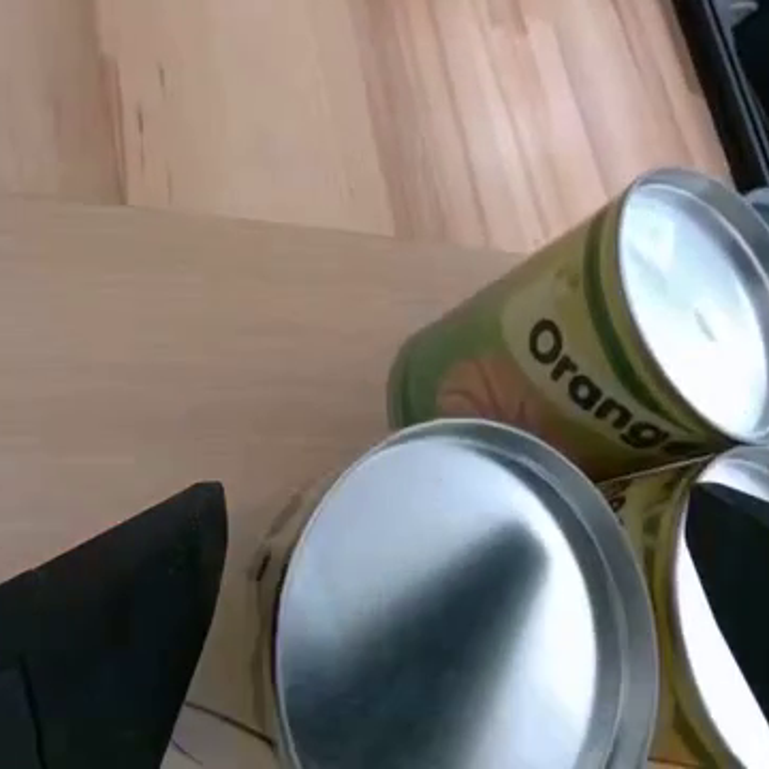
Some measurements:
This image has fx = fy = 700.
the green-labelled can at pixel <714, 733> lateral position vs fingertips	right: 4.4 cm
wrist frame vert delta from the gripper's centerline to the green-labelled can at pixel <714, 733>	down: 4.2 cm
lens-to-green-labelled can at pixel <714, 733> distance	12.0 cm
